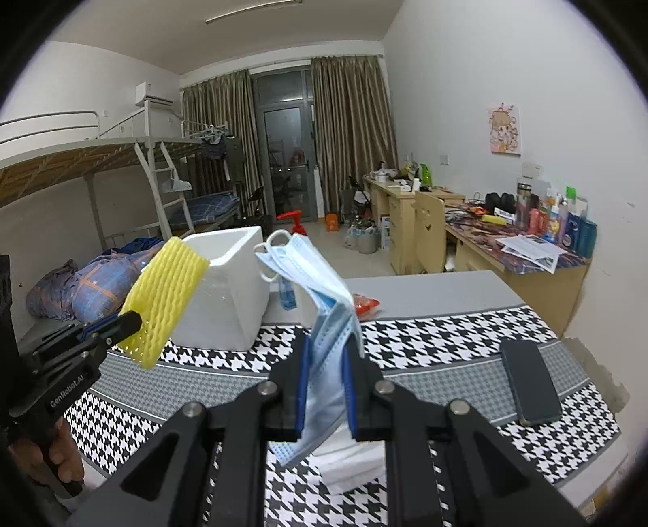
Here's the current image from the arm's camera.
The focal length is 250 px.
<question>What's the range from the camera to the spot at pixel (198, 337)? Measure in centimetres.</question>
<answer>37.3cm</answer>
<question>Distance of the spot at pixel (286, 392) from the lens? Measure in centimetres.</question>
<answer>7.7cm</answer>
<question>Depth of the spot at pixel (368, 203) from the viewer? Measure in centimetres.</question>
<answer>298.2cm</answer>
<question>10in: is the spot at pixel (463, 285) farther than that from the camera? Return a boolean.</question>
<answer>true</answer>
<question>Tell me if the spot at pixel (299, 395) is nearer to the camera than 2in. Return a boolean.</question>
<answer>false</answer>
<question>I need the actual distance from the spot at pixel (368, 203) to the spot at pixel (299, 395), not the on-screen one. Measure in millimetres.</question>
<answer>3110mm</answer>
